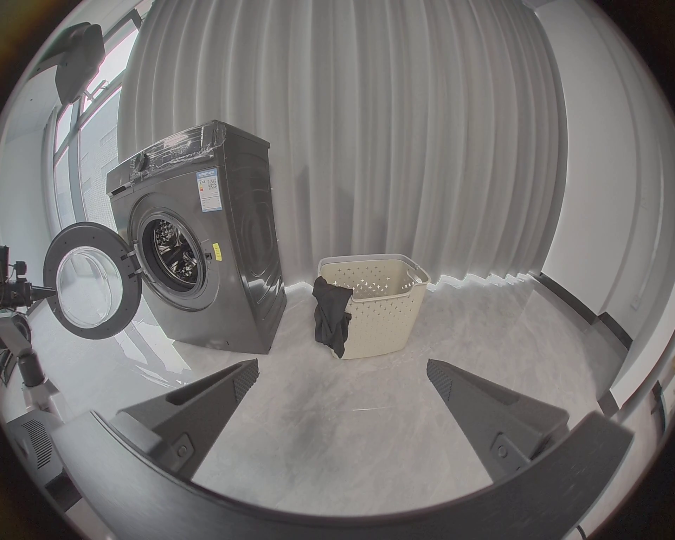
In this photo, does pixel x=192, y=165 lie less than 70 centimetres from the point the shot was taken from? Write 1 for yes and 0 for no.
1
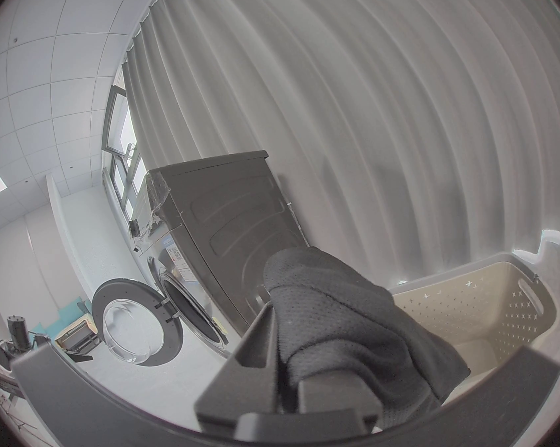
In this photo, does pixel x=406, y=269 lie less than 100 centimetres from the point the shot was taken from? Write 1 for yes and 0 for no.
1
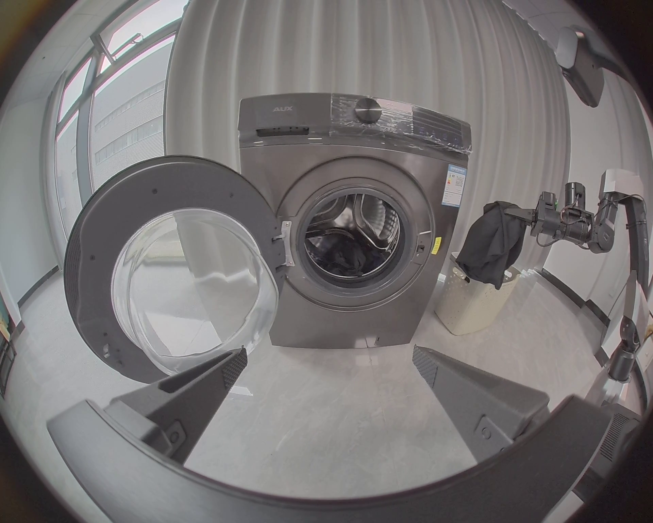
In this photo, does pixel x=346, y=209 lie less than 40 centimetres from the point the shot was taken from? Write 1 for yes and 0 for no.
0
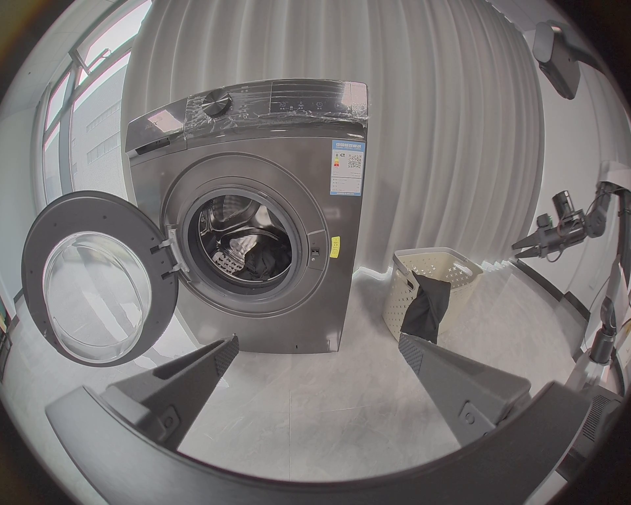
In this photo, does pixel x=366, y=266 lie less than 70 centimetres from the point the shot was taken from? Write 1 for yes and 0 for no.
0
